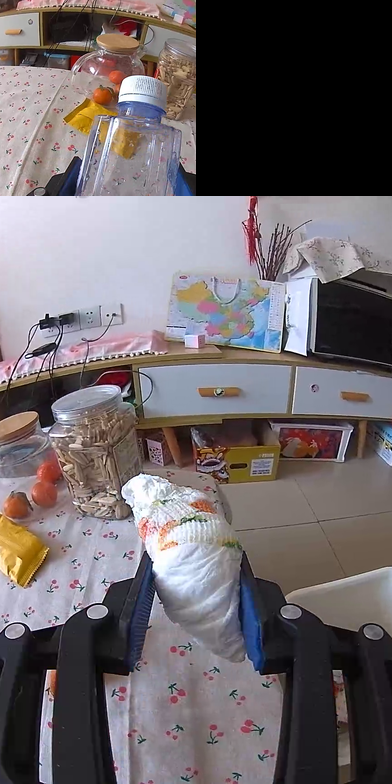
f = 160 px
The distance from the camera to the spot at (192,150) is 26 centimetres.
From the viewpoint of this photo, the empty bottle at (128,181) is 8 centimetres away.
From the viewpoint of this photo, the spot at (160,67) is 28 centimetres away.
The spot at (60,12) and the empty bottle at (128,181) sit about 92 centimetres from each other.
